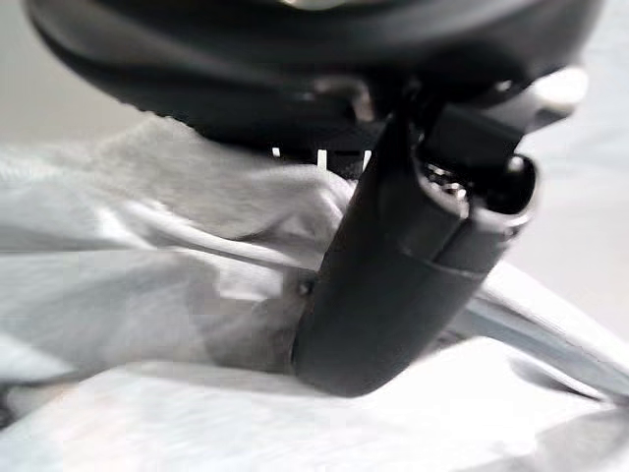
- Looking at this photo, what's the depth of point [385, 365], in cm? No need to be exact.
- 10 centimetres
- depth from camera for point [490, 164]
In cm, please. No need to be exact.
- 6 centimetres
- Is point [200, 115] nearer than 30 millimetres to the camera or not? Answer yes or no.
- no
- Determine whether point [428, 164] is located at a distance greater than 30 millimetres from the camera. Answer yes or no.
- yes
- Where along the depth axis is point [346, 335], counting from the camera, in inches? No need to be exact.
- 4 inches
